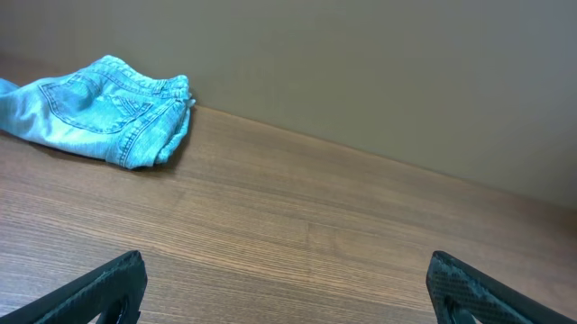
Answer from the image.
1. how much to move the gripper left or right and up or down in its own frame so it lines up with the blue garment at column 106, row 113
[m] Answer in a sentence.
To center the blue garment at column 106, row 113 on the tool axis, the gripper moves 0.267 meters left and 0.050 meters down.
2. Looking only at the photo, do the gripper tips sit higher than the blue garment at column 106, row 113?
No.
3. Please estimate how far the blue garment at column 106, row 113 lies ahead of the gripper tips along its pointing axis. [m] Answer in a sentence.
Projected onto the approach axis, the distance from the fingertips to the blue garment comes to 0.341 meters.
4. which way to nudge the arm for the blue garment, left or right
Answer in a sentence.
Relative to the gripper, the blue garment is on the left.
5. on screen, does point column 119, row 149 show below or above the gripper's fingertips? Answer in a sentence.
In the image, point column 119, row 149 is above the gripper's fingertips.
